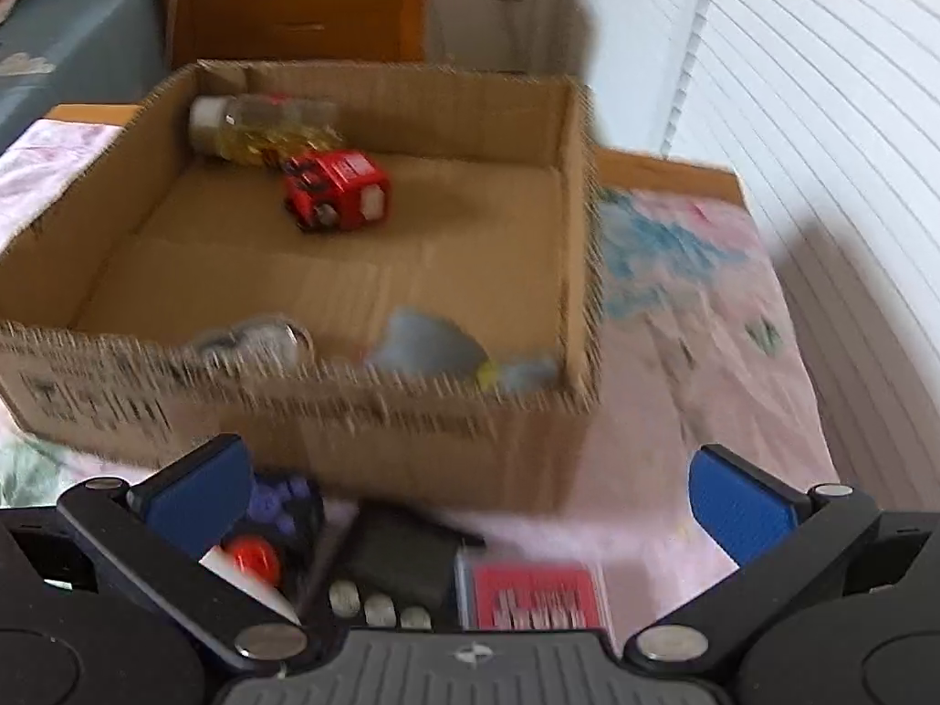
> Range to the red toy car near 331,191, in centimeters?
~35.3 cm
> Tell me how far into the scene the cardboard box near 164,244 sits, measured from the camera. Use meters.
~0.352 m
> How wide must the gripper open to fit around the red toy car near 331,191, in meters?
~0.059 m
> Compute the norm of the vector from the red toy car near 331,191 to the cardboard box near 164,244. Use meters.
~0.101 m
